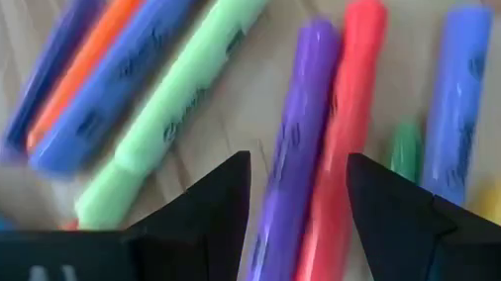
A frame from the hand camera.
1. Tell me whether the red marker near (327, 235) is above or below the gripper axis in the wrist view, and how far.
0.024 meters down
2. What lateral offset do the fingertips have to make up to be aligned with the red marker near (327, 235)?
0.008 meters right
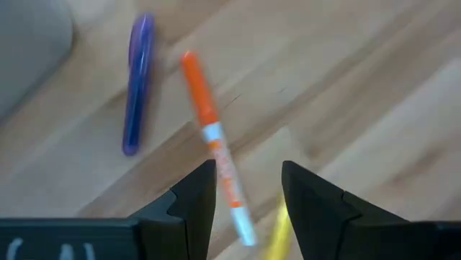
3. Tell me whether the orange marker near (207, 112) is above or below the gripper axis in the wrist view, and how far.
0.015 meters up
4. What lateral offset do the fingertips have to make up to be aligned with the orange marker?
0.027 meters left
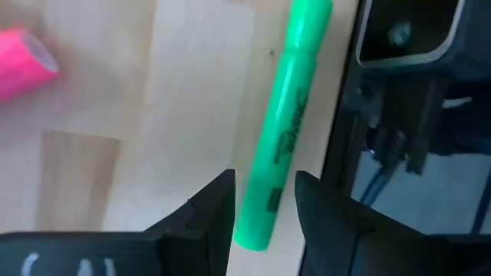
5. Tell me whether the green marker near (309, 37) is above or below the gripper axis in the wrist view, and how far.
0.061 meters up
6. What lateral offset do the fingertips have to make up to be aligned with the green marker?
0.016 meters right
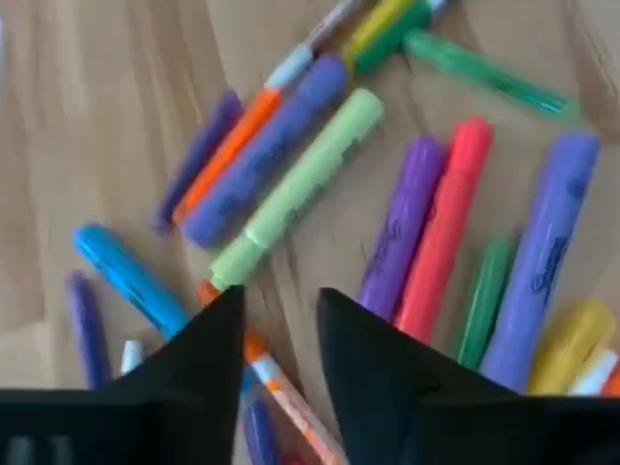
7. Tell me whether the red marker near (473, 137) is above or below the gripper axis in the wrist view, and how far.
0.032 meters up
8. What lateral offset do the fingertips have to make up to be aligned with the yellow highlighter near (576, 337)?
0.128 meters right
